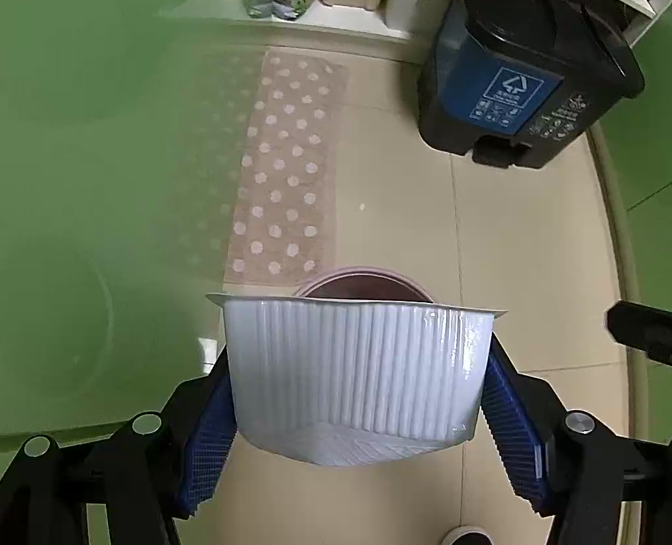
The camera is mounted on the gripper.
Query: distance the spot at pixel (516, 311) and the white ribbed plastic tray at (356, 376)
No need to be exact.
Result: 79 centimetres
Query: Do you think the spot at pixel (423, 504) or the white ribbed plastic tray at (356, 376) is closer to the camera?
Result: the white ribbed plastic tray at (356, 376)
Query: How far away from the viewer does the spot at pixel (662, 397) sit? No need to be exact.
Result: 65 centimetres
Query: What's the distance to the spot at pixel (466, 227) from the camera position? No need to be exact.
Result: 83 centimetres
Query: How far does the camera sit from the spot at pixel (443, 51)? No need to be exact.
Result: 71 centimetres
